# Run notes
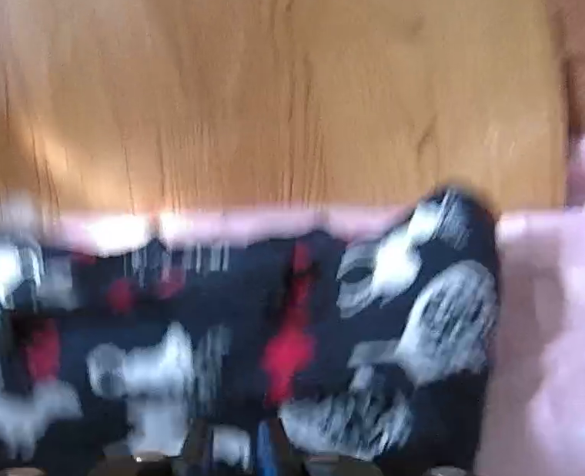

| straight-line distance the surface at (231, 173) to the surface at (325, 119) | 3.0 inches |
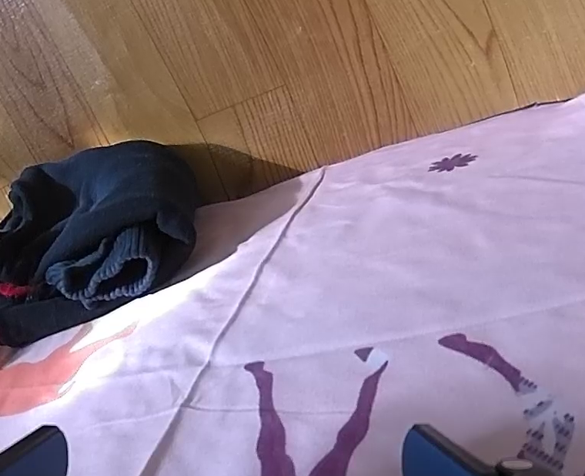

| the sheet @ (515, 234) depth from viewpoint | 8.9 inches |
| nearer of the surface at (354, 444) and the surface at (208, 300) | the surface at (354, 444) |
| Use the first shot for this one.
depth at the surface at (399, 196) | 14.5 inches |
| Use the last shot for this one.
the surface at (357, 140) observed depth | 16.3 inches |
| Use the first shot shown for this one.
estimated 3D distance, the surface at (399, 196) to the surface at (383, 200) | 0.4 inches |
